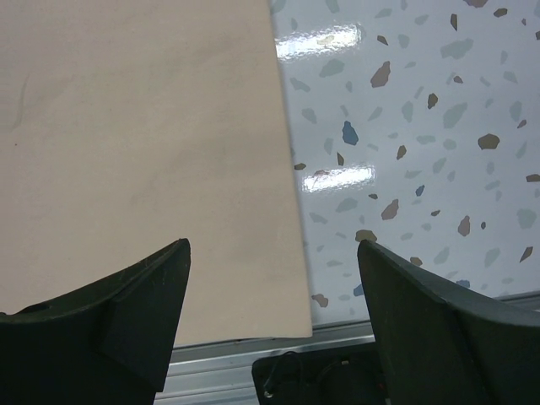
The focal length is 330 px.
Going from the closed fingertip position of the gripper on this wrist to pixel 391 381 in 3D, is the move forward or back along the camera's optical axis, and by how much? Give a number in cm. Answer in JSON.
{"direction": "back", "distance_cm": 4.3}

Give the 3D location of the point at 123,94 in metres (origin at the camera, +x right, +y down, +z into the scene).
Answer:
(-0.127, -0.094, 0.274)

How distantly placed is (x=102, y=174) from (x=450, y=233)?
327 mm

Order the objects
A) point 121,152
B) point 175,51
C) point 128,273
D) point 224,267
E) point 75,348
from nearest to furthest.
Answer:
point 75,348
point 128,273
point 175,51
point 121,152
point 224,267

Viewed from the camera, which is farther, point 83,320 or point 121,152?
point 121,152

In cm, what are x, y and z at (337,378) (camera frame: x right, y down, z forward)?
(6.1, 16.9, 32.7)

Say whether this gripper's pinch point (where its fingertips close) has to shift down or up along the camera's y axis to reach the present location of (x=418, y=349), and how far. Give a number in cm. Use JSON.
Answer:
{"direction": "down", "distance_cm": 2.0}

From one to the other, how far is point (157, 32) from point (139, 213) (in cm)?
15.4

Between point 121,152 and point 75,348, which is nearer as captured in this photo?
point 75,348

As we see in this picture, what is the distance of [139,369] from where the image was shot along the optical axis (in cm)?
9.4

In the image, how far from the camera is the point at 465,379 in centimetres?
6.6

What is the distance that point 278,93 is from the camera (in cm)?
27.5

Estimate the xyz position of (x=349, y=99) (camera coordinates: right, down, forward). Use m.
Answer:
(0.061, -0.091, 0.278)

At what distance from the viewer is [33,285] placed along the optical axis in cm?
32.8

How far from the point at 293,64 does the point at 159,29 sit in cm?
10.9

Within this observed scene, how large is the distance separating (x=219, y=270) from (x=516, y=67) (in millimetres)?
314

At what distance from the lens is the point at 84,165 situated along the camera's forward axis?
291 mm

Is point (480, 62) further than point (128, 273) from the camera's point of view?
Yes

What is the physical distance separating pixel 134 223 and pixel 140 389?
9.31 inches

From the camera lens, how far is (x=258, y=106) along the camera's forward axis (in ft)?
0.912

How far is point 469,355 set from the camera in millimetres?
64

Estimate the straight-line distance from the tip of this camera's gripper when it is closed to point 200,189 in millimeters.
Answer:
168

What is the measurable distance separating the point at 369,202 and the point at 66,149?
27.4 centimetres

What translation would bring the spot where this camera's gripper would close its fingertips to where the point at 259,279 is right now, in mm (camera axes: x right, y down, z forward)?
(-16, 53, 178)

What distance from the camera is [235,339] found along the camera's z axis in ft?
1.157

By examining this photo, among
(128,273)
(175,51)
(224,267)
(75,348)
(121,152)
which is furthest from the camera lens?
(224,267)

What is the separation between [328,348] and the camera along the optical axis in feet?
1.162
